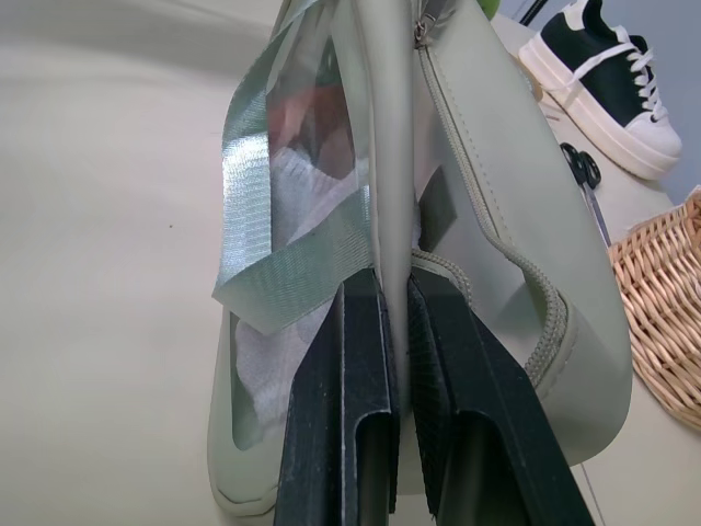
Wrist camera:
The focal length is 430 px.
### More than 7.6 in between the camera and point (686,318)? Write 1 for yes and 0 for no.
1

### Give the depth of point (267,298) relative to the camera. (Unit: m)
0.138 m

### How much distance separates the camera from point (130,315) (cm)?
20.7 cm

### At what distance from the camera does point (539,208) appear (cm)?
10.4 cm

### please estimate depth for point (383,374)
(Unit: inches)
2.5 in

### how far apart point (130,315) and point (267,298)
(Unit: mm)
106 mm

